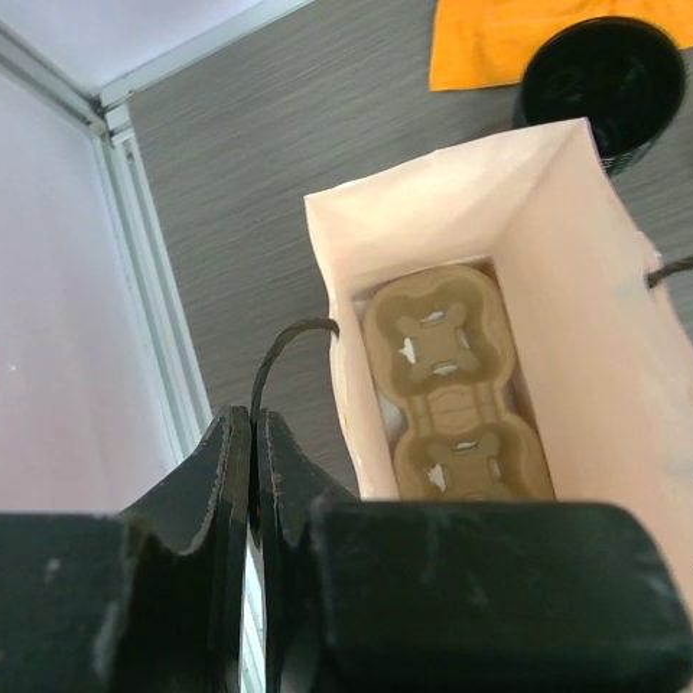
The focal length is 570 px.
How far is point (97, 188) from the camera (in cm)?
61.8
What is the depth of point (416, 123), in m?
0.495
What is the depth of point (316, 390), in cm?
50.8
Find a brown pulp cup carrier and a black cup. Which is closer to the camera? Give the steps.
Brown pulp cup carrier: at (441, 350), depth ≈ 41.7 cm
Black cup: at (611, 71), depth ≈ 36.7 cm
Depths: 36.7 < 41.7
Closer to the camera: black cup
